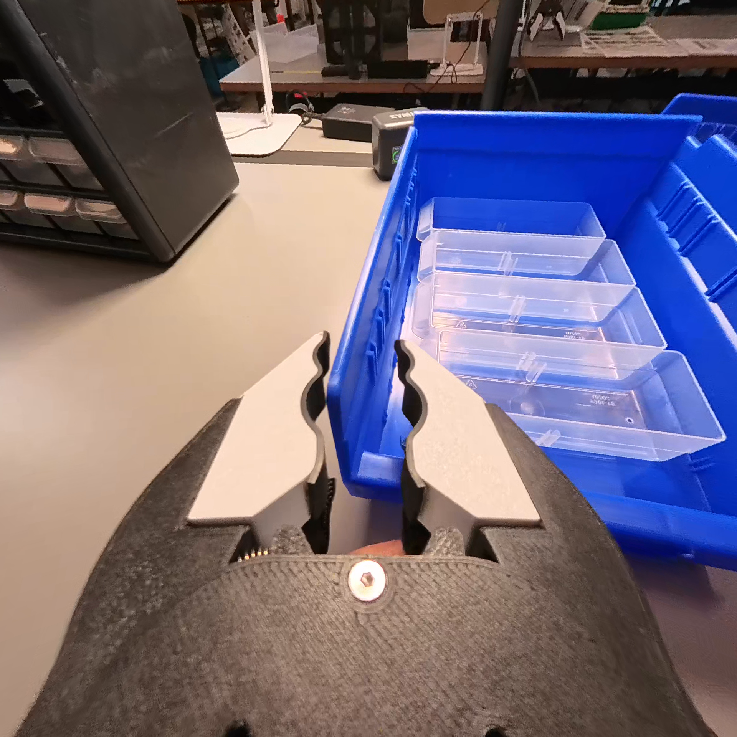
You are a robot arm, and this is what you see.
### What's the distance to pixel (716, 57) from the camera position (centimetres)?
Approximately 110.2 centimetres.

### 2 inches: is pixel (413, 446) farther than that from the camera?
yes

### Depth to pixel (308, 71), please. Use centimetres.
Its depth is about 146.0 centimetres.

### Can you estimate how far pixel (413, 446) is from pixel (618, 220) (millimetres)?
Looks like 327 millimetres.

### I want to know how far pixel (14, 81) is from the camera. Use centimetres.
The depth is 22.0 centimetres.

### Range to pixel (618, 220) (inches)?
10.9 inches or so.

